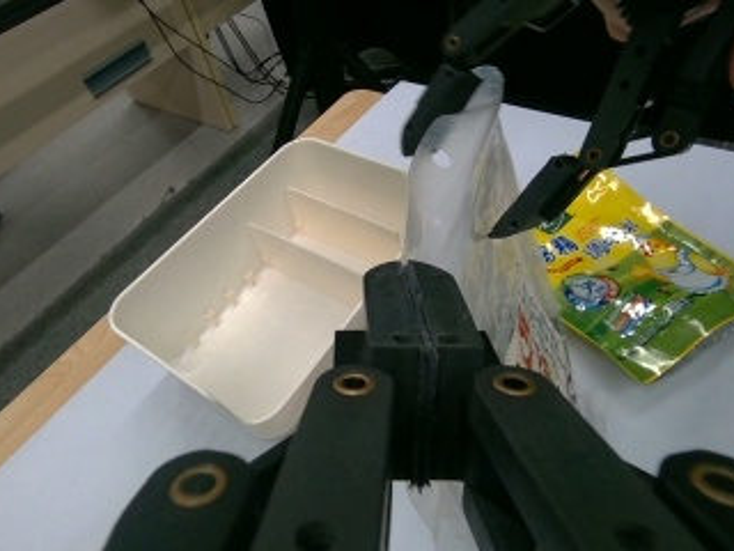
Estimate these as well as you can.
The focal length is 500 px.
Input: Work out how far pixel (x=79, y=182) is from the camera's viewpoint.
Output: 1.66 m
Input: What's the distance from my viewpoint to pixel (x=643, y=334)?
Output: 0.35 m
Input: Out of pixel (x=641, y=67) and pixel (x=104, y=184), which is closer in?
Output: pixel (x=641, y=67)
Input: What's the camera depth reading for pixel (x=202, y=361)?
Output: 0.42 m
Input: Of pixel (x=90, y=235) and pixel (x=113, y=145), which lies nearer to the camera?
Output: pixel (x=90, y=235)
